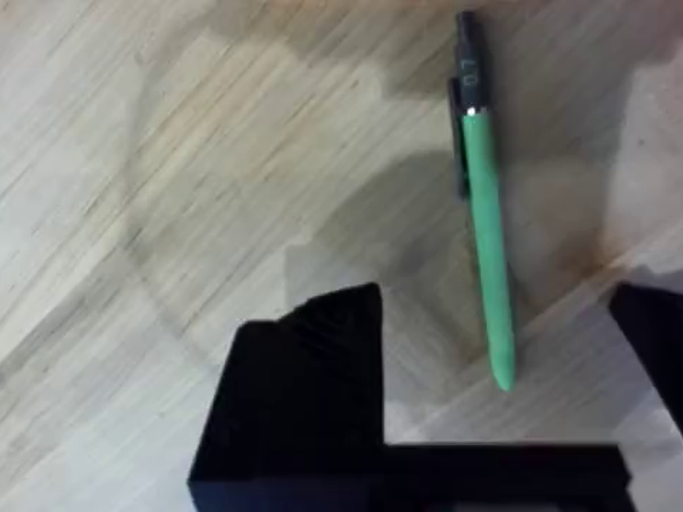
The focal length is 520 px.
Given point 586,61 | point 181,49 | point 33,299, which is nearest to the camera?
point 586,61

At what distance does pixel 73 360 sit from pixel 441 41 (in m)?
0.211

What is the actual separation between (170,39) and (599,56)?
0.156 m

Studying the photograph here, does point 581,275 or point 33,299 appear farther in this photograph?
point 33,299

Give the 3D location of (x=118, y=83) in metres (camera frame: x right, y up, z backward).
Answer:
(-0.085, 0.066, -0.207)

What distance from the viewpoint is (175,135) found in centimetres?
20.9

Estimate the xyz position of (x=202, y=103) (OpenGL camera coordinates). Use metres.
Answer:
(-0.053, 0.059, -0.204)

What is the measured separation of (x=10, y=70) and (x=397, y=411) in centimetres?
20.9

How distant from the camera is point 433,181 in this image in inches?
7.79

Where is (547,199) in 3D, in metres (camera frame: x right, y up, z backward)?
(0.079, 0.022, -0.193)

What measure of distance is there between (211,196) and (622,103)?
0.160 m

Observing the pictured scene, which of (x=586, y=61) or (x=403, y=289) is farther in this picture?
(x=403, y=289)

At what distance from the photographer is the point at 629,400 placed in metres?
0.211

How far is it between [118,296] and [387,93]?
144 mm

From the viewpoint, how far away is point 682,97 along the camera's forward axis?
175 mm

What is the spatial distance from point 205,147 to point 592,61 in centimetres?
14.7

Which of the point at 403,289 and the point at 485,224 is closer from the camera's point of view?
the point at 485,224

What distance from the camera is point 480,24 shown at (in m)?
0.180

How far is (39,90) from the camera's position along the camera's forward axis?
213 mm

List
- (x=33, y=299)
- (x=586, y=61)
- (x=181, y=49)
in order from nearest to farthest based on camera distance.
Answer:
(x=586, y=61)
(x=181, y=49)
(x=33, y=299)

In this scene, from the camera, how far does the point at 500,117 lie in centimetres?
18.7

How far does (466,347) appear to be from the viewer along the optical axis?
21.6 centimetres

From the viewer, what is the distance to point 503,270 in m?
0.195
